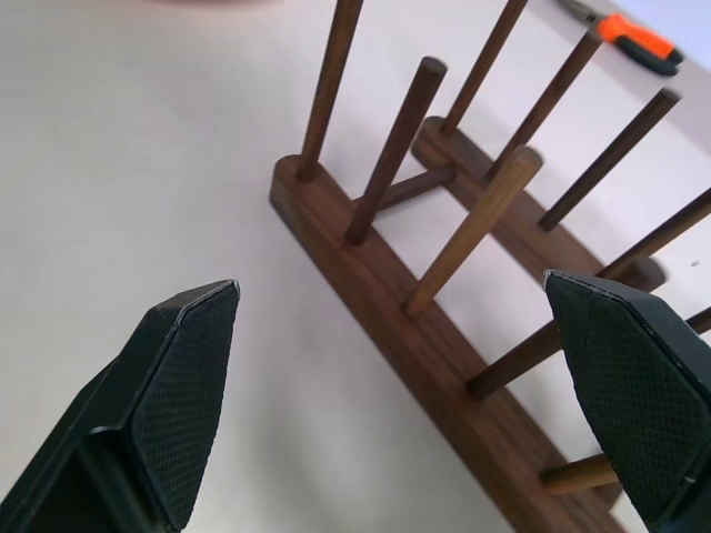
The camera is separated from point x=274, y=327 by 7 inches.
The nearer to the camera, of point x=256, y=282 and point x=620, y=398, is point x=620, y=398.
The distance from the camera to point x=323, y=500 is 5 inches.
Point x=333, y=359 and point x=293, y=468 differ in depth, and the closer of them is point x=293, y=468.
In camera coordinates, point x=612, y=337 has a depth of 3 inches.
